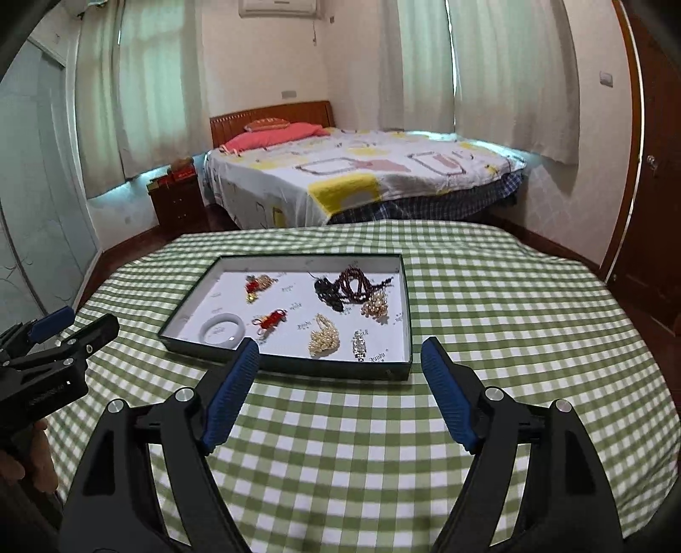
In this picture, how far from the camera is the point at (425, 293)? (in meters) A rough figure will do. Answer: Approximately 0.38 m.
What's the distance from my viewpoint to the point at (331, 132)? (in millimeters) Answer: Maybe 2322 mm.
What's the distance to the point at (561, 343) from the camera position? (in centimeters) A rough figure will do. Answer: I'd say 26 cm.
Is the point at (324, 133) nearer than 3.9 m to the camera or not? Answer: Yes
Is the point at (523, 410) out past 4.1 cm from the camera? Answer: Yes
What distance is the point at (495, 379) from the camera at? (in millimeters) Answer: Somewhere near 241 mm.
